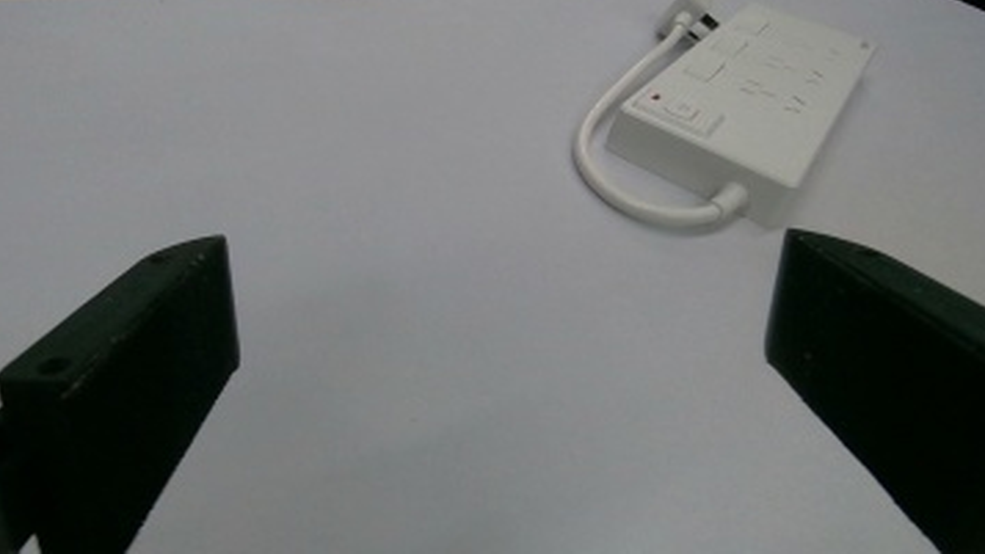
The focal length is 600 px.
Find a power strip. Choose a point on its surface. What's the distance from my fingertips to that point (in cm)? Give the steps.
Where the fingertips would meet: at (490, 263), depth: about 11.4 cm
Power strip: at (729, 119), depth: about 28.8 cm
Forward = object depth - fingertip depth = 28.8 - 11.4 = 17.4 cm
Right of the fingertips: about 13.1 cm
Down from the fingertips: about -5.8 cm
Total distance = sqrt(forward^2 + right^2 + down^2) = sqrt(17.4^2 + 13.1^2 + (-5.8)^2) = 22.5 cm
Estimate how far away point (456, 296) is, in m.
0.221
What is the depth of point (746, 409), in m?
0.197
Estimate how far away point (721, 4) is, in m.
0.479
